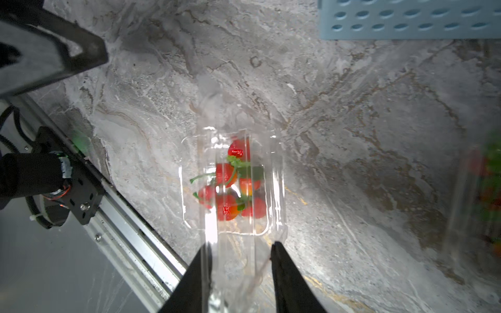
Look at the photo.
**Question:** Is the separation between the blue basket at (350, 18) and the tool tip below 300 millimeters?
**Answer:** Yes.

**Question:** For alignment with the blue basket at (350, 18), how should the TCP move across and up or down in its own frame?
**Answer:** Right: 82 millimeters, up: 115 millimeters.

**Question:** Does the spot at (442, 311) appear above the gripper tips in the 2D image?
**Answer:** No.

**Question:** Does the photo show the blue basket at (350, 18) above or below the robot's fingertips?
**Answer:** Above.

